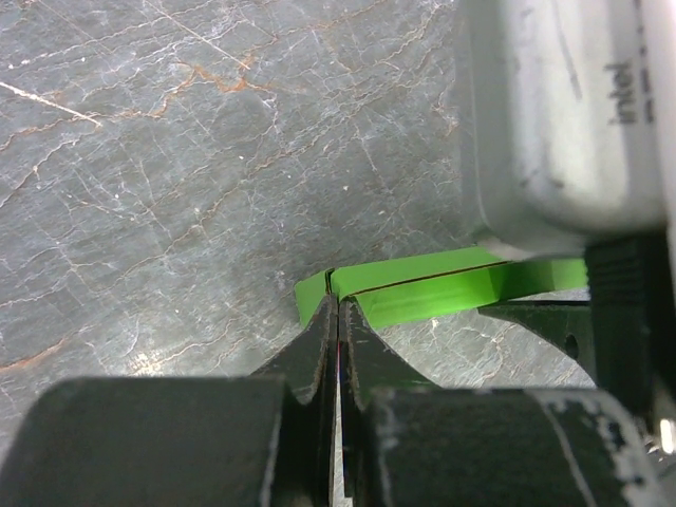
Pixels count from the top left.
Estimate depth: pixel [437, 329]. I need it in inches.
9.7 inches

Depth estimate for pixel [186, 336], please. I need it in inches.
8.4 inches

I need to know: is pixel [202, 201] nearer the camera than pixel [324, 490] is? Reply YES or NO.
NO

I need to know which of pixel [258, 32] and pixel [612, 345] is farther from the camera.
Pixel [258, 32]

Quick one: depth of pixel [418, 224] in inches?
10.0 inches

